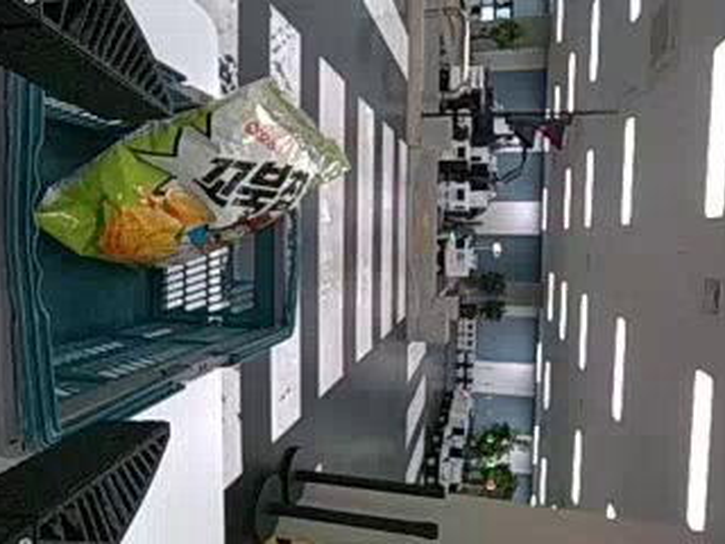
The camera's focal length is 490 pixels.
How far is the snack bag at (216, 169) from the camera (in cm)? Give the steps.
Real span ≈ 21.3 cm
Edges: (62, 242), (312, 125)
Span in the image = sqrt((312 - 62)^2 + (242 - 125)^2) = 276 px
Depth = focal length * real span / span in the image = 490 * 21.3 / 276 = 37.8 cm
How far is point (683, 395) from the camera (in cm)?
404.7
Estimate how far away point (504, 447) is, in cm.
1049.6
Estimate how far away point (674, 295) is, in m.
4.303
